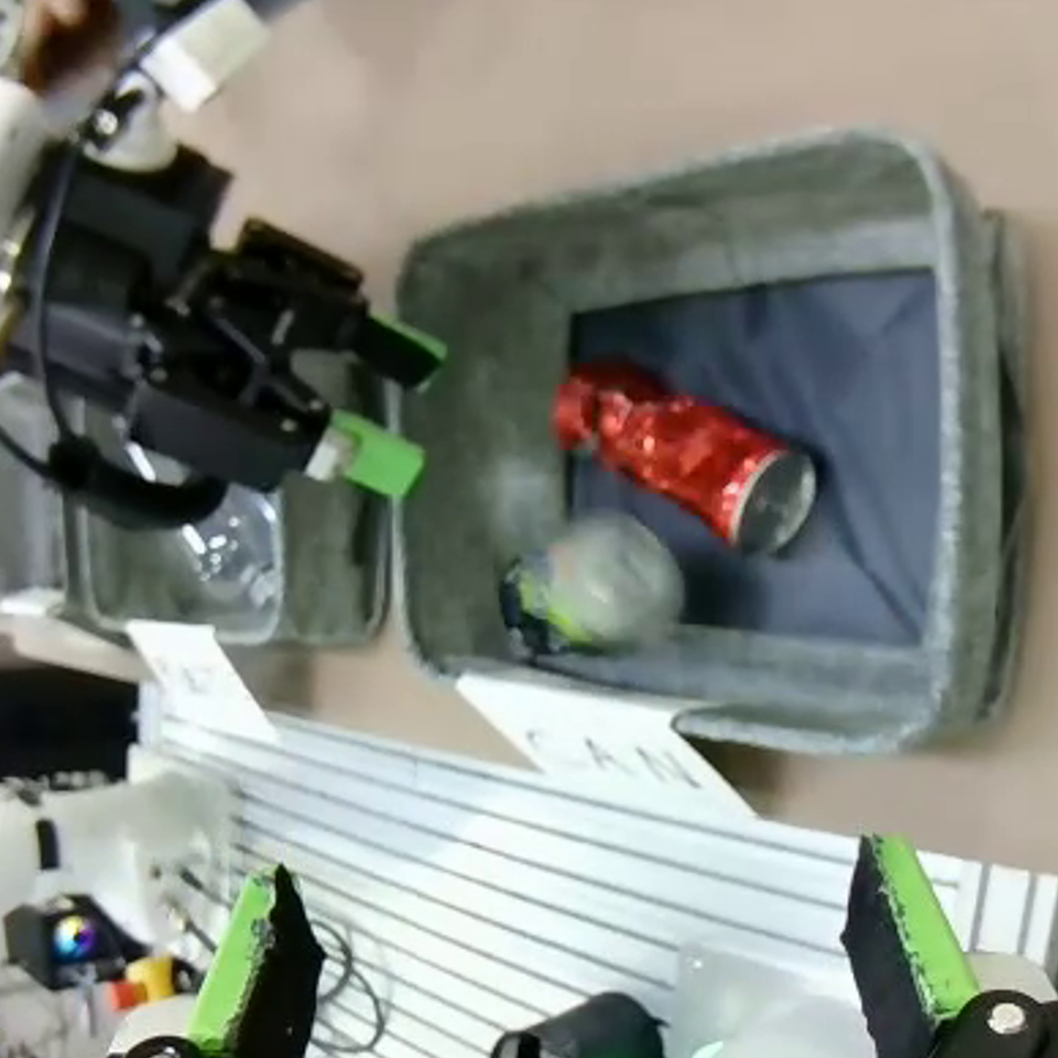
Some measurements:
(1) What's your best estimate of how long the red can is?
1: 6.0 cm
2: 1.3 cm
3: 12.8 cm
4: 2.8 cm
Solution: 3
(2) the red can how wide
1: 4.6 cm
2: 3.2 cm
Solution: 1
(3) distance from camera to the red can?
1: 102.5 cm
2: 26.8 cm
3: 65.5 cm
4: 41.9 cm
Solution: 4
